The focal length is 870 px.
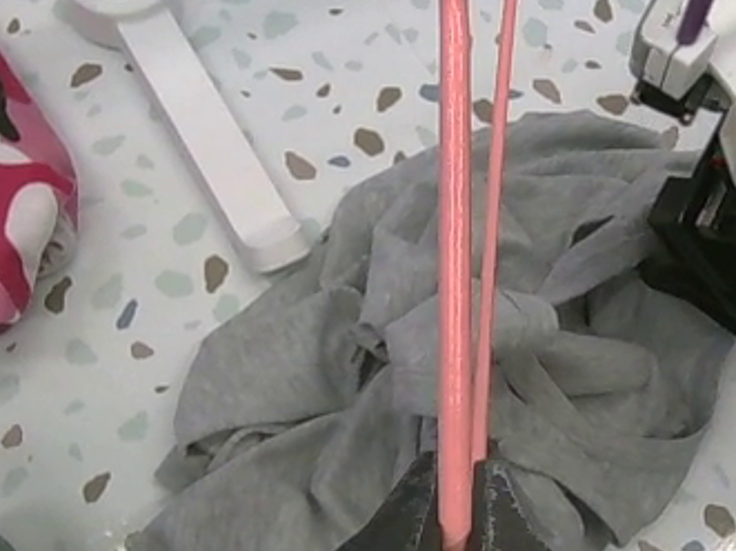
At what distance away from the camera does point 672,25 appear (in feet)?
0.926

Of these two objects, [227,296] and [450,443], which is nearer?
[450,443]

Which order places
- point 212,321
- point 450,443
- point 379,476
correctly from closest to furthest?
point 450,443, point 379,476, point 212,321

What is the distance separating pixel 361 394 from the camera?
1.355 ft

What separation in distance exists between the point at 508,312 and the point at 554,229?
0.150m

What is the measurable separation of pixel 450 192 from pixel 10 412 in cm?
36.4

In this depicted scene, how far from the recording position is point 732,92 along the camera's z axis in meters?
0.282

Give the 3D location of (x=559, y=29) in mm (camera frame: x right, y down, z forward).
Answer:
(117, -150, 527)

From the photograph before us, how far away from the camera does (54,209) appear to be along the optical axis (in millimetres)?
416

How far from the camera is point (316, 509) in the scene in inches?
15.08

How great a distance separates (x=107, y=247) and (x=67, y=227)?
22mm

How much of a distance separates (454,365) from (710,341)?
0.374 meters

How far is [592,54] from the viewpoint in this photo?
1.711ft

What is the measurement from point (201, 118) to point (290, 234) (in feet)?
0.267

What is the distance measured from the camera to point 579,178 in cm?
45.6

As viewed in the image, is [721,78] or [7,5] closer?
[721,78]

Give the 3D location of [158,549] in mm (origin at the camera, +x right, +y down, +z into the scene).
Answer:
(-83, 111, 361)

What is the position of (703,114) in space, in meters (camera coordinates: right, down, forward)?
(0.205, -0.099, 0.511)

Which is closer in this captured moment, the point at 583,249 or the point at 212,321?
the point at 583,249

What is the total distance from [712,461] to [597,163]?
17.1cm

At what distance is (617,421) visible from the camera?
389 millimetres

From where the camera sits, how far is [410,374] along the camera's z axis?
0.979ft

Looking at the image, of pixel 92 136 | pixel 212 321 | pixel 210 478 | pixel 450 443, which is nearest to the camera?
pixel 450 443
